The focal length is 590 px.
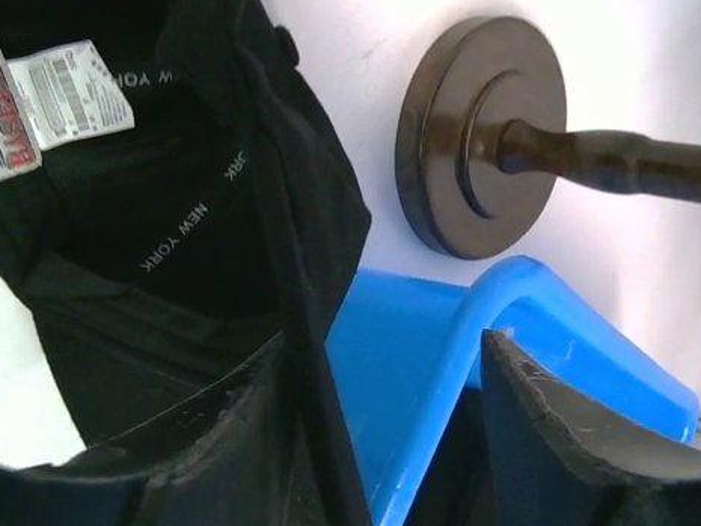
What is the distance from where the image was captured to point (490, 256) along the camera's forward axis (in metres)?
0.396

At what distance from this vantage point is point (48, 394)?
249mm

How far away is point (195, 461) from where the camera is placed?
73 mm

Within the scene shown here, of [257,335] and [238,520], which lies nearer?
[238,520]

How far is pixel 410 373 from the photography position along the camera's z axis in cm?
22.6

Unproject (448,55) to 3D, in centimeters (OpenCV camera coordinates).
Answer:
(5.5, -11.6, 32.6)

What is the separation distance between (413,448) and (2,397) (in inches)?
6.36

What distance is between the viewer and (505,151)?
1.162ft

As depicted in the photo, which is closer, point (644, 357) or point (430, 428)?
point (430, 428)

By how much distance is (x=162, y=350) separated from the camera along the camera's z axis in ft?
0.728

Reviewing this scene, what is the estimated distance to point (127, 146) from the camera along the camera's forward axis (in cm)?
23.4

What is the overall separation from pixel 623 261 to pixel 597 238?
2.90 inches

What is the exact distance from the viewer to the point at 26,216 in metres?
0.218

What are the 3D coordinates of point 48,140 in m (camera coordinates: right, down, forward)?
(-0.105, -0.043, 0.214)

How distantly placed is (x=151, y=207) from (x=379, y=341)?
10.9cm

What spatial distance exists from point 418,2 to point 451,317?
19.6 cm

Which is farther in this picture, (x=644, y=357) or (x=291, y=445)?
(x=644, y=357)

